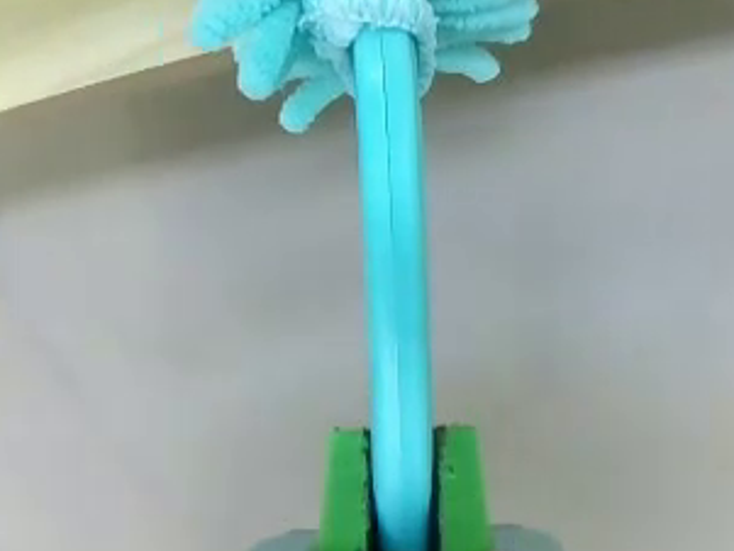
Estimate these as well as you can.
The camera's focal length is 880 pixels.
Query: Give the depth of the spot at pixel (140, 430) relative to the camera. In centimeters, please. Roughly is fine. Answer in JSON.
Result: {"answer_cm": 37}
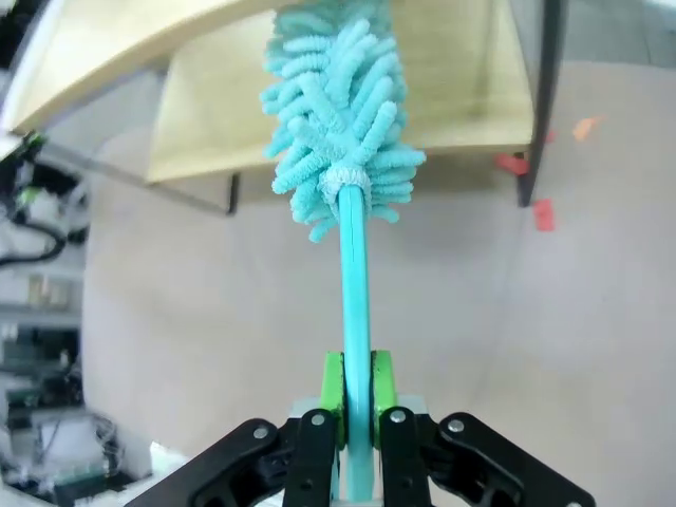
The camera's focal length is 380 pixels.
Query: Give the depth of the teal duster located at (336, 111) relative to the camera. In centimeters, please. Roughly is fine. Answer in JSON.
Result: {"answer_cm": 14}
